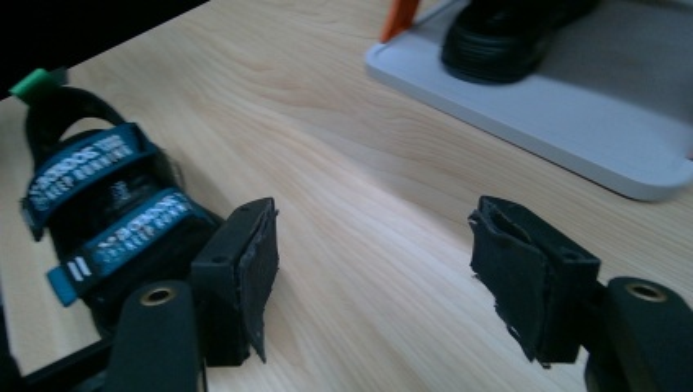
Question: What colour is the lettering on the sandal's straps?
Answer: White

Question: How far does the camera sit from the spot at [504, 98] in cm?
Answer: 25.1 cm

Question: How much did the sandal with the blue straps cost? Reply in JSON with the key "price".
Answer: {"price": "can't tell from the photo"}

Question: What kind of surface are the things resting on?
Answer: They are on a light wood-grain tabletop.

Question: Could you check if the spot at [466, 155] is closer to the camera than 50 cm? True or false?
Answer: True

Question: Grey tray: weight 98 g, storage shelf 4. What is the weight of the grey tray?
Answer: 98 g

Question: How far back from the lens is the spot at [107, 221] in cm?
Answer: 16.6 cm

